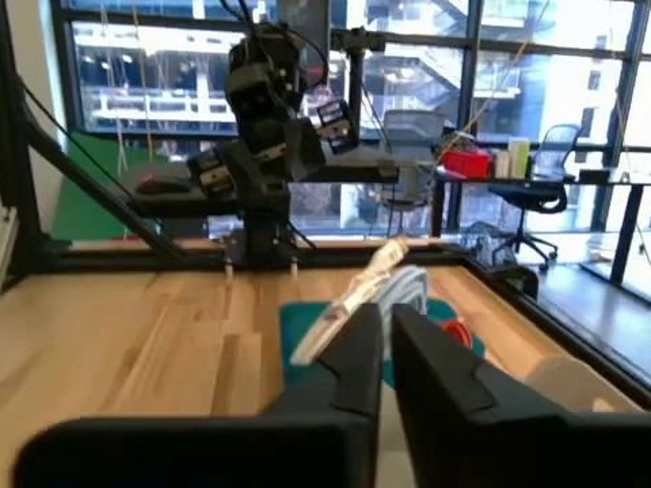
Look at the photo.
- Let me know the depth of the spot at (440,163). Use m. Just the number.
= 2.680
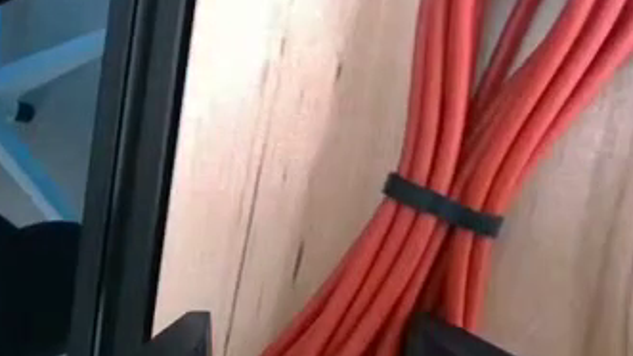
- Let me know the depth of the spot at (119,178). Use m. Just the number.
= 0.127
